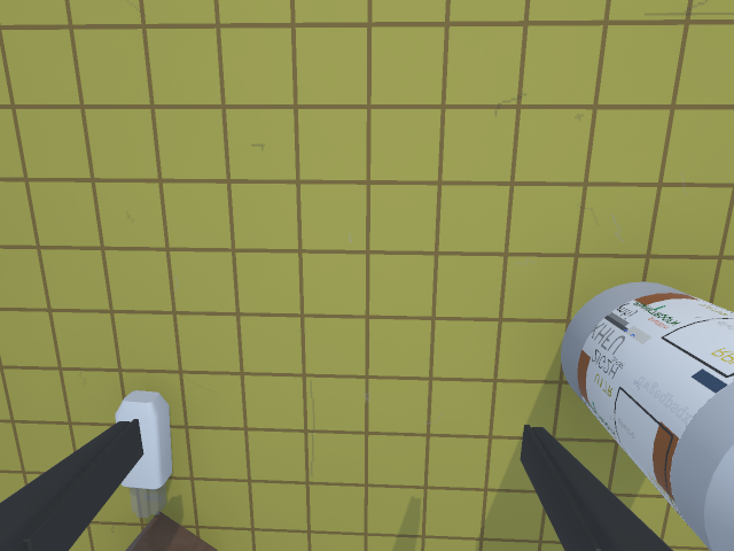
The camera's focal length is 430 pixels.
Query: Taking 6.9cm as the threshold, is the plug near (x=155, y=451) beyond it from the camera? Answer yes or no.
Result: yes
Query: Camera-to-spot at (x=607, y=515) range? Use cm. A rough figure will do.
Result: 7
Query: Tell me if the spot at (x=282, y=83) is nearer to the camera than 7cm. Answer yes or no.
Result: no
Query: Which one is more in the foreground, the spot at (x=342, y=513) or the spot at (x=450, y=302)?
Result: spot at (x=450, y=302)
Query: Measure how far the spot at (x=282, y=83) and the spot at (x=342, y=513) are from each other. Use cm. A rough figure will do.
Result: 18
